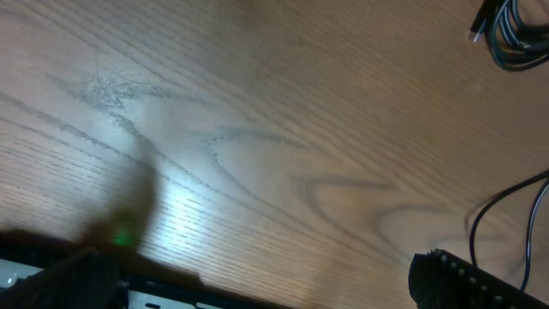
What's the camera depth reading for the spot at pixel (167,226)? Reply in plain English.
The z-distance from the camera to the spot at pixel (167,226) is 12.8 inches.
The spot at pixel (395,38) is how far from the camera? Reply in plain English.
The spot at pixel (395,38) lies at roughly 11.2 inches from the camera.
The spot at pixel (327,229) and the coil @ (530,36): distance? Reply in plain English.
Taking depth into account, the spot at pixel (327,229) and the coil @ (530,36) are 10.7 inches apart.
